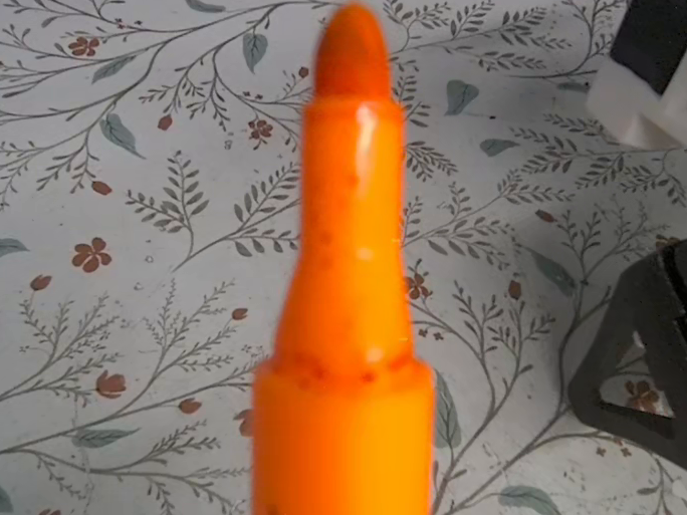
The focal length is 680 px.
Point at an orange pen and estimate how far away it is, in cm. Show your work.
Pixel: (342, 431)
Endpoints: (253, 452), (432, 456)
Apparent size = √((432 - 253)² + (456 - 452)²) = 179 px
True size ≈ 1.4 cm
Distance from the camera = focal length × true size / apparent size = 680 × 1.4 / 179 = 5.3 cm
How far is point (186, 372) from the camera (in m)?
0.268
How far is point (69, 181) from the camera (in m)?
0.313
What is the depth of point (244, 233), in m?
0.310
